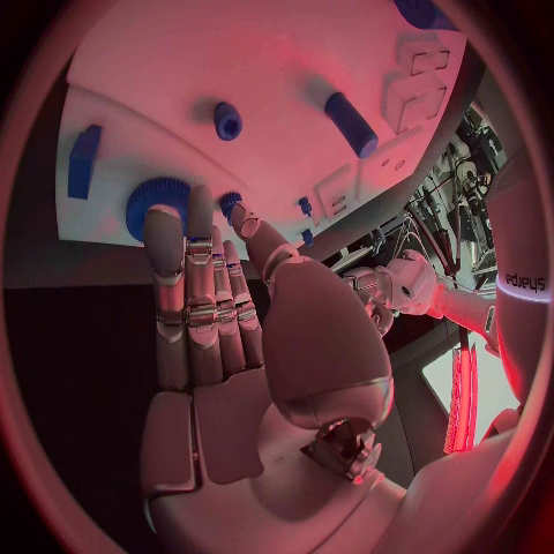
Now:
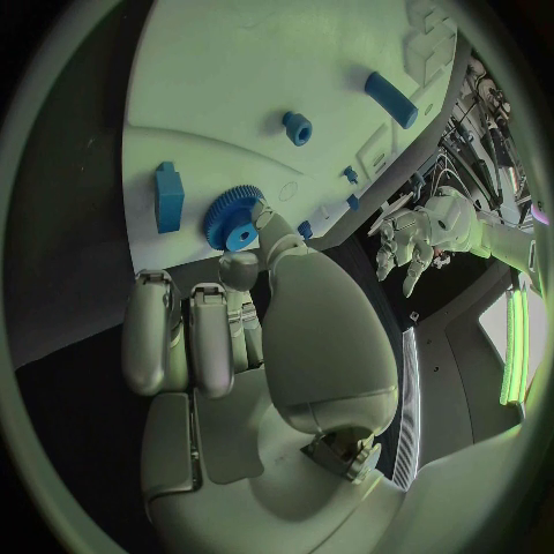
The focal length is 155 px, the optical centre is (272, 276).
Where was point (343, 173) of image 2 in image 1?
[297, 202]
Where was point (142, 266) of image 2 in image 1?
[65, 230]
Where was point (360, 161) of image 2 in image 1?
[318, 195]
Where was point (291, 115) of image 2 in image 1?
[222, 105]
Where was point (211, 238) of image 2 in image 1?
[131, 224]
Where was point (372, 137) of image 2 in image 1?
[333, 173]
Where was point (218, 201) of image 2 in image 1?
[143, 186]
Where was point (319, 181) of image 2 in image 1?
[266, 201]
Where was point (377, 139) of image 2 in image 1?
[339, 176]
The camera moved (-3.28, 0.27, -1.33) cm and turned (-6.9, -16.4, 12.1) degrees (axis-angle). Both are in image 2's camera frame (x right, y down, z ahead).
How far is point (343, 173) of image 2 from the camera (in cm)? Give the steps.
Same point in image 1: (297, 202)
Lens distortion: too large to triangulate
Depth ≈ 18.0 cm
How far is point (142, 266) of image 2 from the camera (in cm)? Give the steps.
Same point in image 1: (65, 230)
Lens distortion: too large to triangulate
Depth ≈ 10.8 cm
